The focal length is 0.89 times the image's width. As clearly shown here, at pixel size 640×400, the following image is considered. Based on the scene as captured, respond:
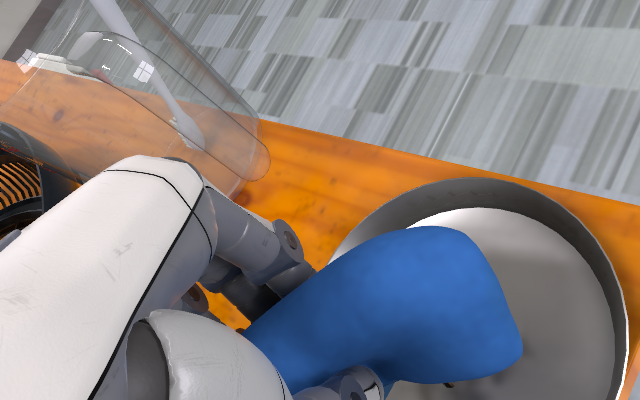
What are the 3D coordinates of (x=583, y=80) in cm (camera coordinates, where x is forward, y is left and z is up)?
(109.2, -50.2, 22.8)

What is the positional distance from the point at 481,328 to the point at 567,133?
3.303 ft

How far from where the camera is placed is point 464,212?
26.9cm

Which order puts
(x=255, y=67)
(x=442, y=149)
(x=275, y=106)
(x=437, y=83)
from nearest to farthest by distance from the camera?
(x=442, y=149) < (x=437, y=83) < (x=275, y=106) < (x=255, y=67)

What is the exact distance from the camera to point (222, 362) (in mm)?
100

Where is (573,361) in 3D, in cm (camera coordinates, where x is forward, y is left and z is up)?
(21.7, -9.6, -6.1)

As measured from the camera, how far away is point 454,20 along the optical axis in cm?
135.3

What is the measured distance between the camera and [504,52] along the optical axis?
122.8 centimetres

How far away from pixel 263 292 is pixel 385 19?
1.407 meters

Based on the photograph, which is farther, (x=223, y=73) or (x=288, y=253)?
(x=223, y=73)

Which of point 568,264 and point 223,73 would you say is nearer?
point 568,264

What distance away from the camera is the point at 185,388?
0.308ft

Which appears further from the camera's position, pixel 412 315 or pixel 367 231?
pixel 367 231

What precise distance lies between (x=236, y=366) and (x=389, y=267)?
0.066m

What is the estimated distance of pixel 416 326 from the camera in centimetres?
15.7

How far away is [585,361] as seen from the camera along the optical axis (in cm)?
21.5

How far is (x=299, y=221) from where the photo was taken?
13.05 inches

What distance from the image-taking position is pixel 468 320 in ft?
0.512

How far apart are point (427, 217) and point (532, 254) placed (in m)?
0.053

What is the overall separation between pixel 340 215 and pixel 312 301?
157 millimetres

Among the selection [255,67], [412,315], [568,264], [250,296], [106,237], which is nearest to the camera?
[106,237]

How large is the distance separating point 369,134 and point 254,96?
0.470 m

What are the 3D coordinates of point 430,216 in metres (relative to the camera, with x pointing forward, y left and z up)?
(0.278, -0.054, -0.008)
